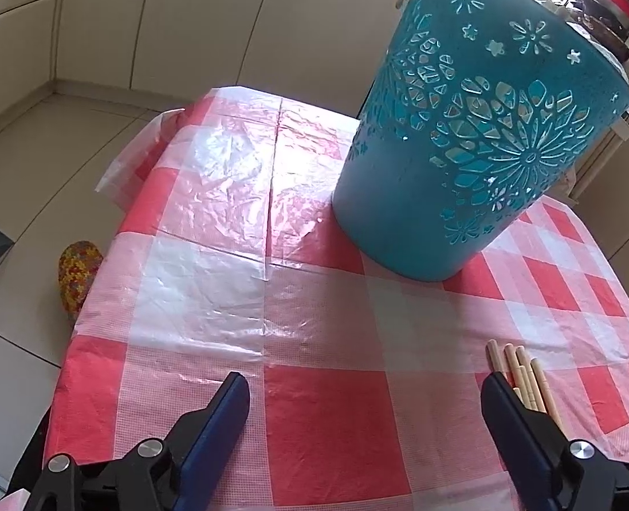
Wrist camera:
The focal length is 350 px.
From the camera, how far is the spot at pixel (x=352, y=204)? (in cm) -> 20.2 cm
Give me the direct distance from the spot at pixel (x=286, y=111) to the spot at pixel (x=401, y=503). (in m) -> 0.300 m
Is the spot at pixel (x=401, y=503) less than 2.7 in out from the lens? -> No
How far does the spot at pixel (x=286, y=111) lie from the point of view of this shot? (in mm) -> 299 mm
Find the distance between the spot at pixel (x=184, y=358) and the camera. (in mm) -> 126 mm
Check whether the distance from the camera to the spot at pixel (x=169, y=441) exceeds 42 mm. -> Yes
